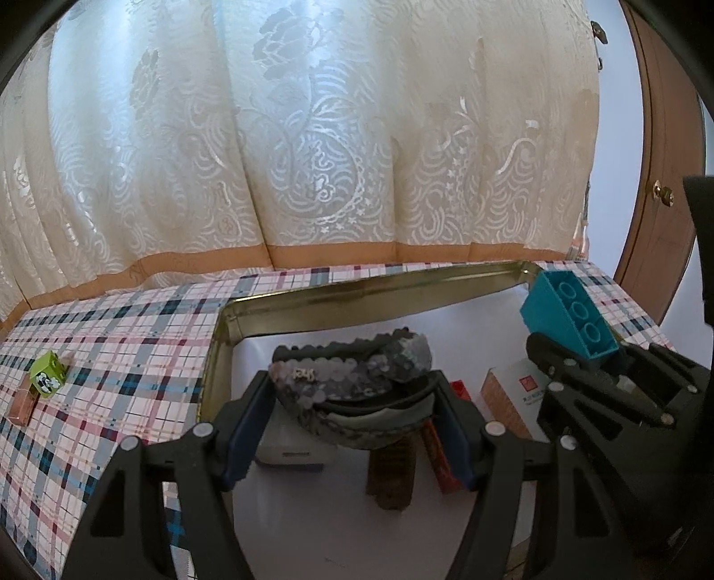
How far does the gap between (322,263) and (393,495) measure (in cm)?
25.4

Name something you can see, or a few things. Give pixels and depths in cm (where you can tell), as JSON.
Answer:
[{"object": "card box", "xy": [517, 392], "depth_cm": 13.5}, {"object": "plaid tablecloth", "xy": [111, 357]}, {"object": "white box", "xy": [290, 450], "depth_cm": 10.7}, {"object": "gold-rimmed tin tray", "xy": [357, 290], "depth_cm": 20.8}, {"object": "green cube", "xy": [47, 372]}, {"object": "sequined grey headband", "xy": [357, 370], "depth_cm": 10.2}]

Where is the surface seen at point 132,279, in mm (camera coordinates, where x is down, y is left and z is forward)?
(-36, 301, 291)

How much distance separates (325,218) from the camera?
0.28m

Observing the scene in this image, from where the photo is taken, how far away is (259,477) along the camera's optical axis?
0.405 feet

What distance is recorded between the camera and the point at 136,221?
0.26 metres

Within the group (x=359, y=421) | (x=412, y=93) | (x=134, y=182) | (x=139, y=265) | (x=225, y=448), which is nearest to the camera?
(x=225, y=448)

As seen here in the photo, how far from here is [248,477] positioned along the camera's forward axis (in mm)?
123

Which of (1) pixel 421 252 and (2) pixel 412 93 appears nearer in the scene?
(2) pixel 412 93

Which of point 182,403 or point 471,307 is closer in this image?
point 182,403

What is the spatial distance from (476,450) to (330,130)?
258 millimetres

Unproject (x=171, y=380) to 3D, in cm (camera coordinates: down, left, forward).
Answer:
(6.2, 14.7, 18.4)

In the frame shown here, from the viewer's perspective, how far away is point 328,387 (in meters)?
0.10

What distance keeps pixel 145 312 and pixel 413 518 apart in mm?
325

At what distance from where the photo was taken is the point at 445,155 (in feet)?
0.80

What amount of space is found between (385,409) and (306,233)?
0.790ft

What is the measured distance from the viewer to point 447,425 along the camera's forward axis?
0.276 ft

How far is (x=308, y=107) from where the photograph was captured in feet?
0.65
